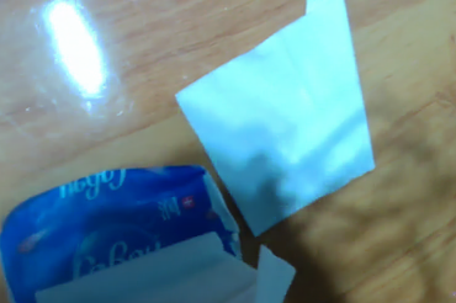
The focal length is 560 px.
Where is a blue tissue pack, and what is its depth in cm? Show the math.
Pixel: (120, 213)
Edges: (9, 294), (214, 185)
Size in the image = sqrt((214 - 9)**2 + (294 - 185)**2) = 232 px
Real size ~ 14.4 cm
Distance = focal length * real size / size in the image = 560 * 14.4 / 232 = 34.8 cm
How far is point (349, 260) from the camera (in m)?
0.413
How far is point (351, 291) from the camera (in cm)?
41.7
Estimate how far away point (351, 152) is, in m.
0.396
